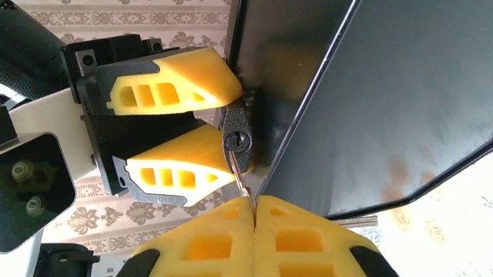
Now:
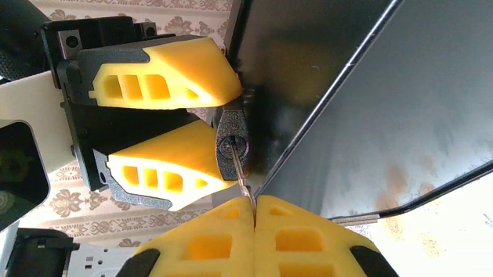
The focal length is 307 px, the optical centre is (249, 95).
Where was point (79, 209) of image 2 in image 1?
[96, 226]
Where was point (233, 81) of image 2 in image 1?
[234, 84]
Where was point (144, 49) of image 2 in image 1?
[154, 61]
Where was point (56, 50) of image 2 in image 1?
[74, 69]
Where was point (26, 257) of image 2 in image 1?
[50, 270]
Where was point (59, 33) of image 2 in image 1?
[77, 53]
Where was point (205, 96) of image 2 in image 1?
[210, 98]
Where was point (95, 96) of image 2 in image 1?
[112, 107]
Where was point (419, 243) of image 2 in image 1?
[426, 232]
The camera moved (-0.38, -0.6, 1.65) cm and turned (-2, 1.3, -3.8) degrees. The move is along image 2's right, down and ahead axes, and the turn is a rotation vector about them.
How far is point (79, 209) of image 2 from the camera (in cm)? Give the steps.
Match in image 1: (96, 226)
Lens distortion: small
Corrected for the turn = (96, 226) rotated by (2, -1.3, 3.8) degrees = (81, 204)
Parallax in y = 204 - 209 = -5 px, too small to triangulate
Depth: about 72.7 cm
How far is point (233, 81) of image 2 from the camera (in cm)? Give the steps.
Match in image 1: (234, 84)
Lens distortion: small
Corrected for the turn = (234, 84) rotated by (2, -1.3, 3.8) degrees = (228, 72)
Parallax in y = 72 - 81 = -9 px, too small to triangulate
Depth: about 12.6 cm
